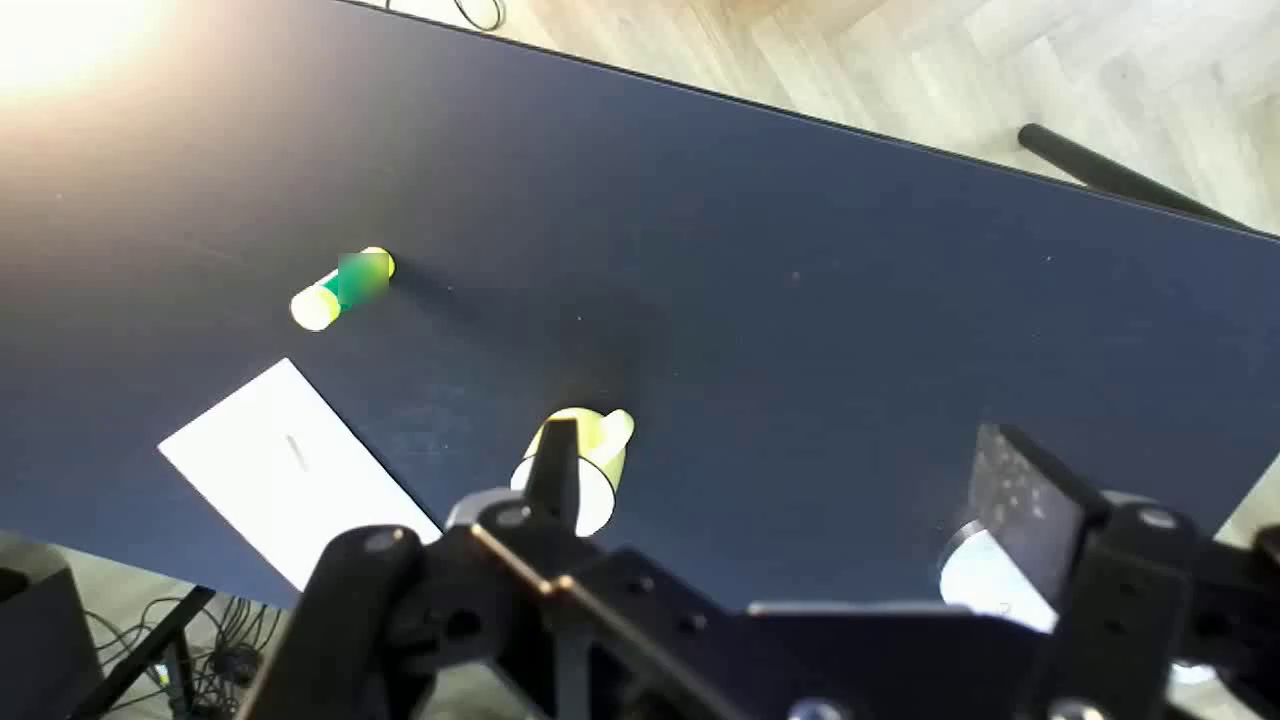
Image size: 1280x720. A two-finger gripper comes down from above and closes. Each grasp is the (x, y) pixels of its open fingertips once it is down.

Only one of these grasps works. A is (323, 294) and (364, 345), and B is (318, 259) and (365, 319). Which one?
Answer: B

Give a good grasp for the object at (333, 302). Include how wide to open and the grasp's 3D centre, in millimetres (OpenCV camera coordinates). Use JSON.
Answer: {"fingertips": [[310, 270], [353, 321]], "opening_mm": 51, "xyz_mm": [-250, -54, 587]}

